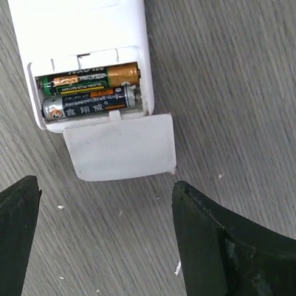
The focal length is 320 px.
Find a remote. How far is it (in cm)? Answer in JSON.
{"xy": [74, 11], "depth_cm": 12.6}
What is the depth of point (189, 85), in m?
0.150
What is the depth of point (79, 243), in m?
0.185
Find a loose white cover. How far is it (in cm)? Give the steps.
Location: (121, 148)
Edges: (70, 155), (175, 142)
Size in pixels = √((175 - 70)² + (155 - 142)²) = 106 px
Actual size ≈ 4.9 cm
Depth = focal length × actual size / size in pixels = 320 × 4.9 / 106 = 14.8 cm
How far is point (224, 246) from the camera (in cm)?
8.0
